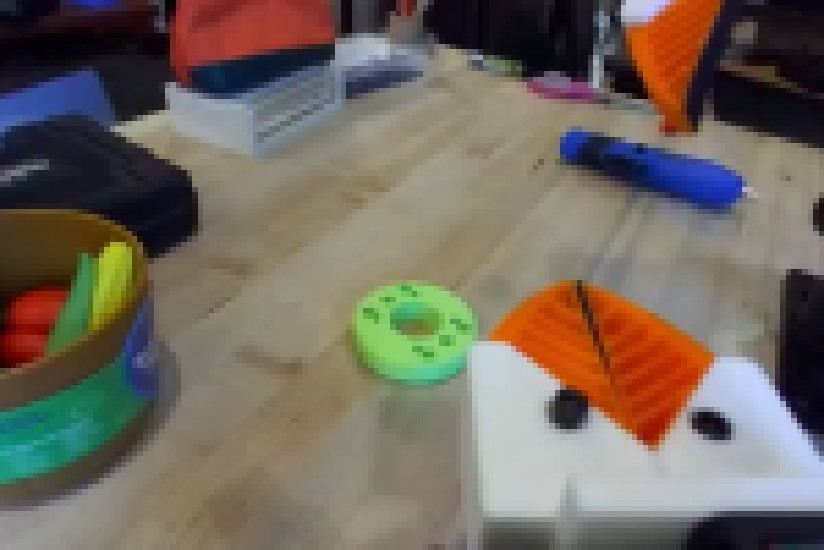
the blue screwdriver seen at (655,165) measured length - 202mm.
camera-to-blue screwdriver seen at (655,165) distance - 614mm.
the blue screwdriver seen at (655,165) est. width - 44mm.
